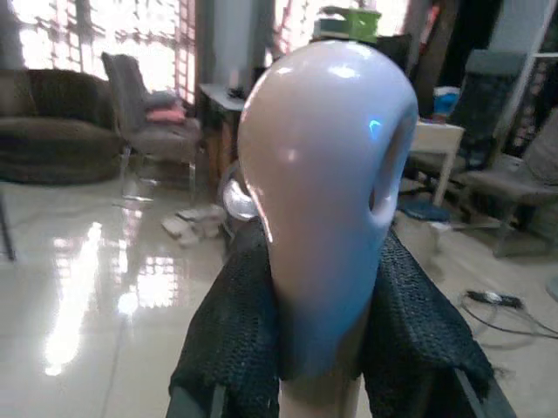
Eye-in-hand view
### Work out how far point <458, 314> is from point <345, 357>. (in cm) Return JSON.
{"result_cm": 2.3}

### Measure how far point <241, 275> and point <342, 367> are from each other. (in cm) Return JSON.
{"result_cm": 2.9}

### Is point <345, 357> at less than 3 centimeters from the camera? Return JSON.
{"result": false}

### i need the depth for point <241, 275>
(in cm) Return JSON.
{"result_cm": 6.7}

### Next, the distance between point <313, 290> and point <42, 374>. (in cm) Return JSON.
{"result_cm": 114.0}

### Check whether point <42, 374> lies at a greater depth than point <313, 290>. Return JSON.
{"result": true}

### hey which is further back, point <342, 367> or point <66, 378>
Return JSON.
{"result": "point <66, 378>"}

